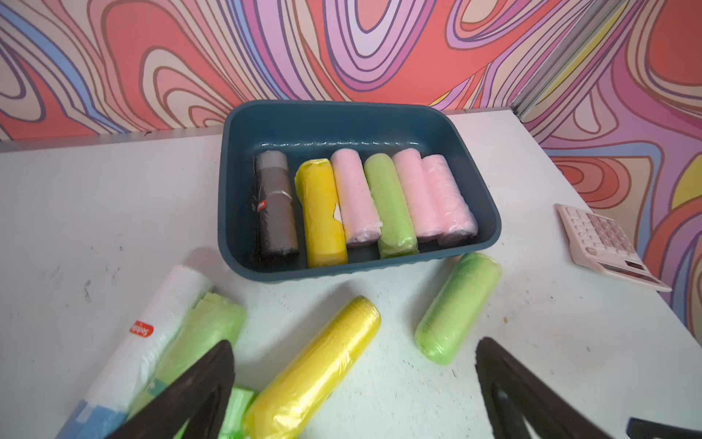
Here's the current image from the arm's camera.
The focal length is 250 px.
Please estimate how far the yellow roll seen at column 315, row 364 lies ahead of the gripper tips along its pointing axis. Report lengths in cm. 8.7
Could you tell me how far to the left or right the yellow roll seen at column 315, row 364 is from the fingers (cm)? Positive means right. -3.5
In the gripper's frame of reference, is the yellow roll seen at column 315, row 364 up or down from the jaws' axis, and how much (cm)? Count down as positive. +13.6
